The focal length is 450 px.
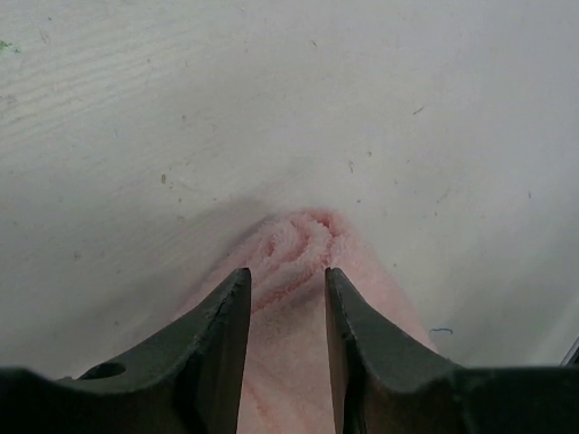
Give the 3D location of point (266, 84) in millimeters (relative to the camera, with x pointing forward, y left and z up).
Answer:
(208, 11, 62)

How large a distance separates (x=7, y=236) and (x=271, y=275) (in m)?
0.097

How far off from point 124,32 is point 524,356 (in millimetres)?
362

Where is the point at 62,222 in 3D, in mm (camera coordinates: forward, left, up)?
(168, 83, -2)

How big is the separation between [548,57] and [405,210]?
201 millimetres

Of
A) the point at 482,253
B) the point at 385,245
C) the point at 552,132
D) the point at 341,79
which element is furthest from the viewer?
the point at 552,132

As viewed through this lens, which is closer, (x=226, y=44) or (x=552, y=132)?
(x=226, y=44)

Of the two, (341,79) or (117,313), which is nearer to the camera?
(117,313)

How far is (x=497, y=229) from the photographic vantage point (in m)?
0.319

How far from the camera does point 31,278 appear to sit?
0.164m

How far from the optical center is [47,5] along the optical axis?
0.520 feet

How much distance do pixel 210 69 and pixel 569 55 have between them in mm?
327

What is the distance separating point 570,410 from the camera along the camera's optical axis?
0.031 metres

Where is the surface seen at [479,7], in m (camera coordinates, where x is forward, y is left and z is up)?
(0.288, -0.129, 0.142)

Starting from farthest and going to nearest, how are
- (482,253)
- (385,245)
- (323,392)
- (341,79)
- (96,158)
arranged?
(482,253), (385,245), (341,79), (323,392), (96,158)

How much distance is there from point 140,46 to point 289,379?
0.150 meters

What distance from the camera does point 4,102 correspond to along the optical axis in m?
0.155

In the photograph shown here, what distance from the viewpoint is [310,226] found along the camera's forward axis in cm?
21.3

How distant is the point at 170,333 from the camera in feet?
0.307

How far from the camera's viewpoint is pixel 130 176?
0.179 metres

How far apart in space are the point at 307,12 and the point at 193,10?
0.060 meters

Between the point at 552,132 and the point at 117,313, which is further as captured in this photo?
the point at 552,132

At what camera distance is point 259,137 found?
0.684 feet
